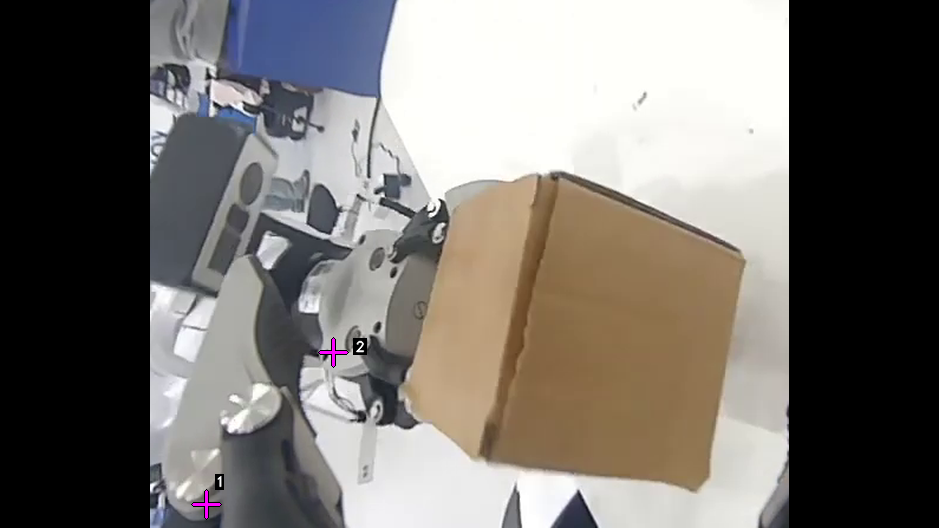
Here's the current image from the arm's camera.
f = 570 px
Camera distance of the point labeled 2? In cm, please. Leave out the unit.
27.6
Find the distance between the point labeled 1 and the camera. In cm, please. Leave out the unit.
8.1
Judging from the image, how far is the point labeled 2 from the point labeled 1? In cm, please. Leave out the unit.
19.7
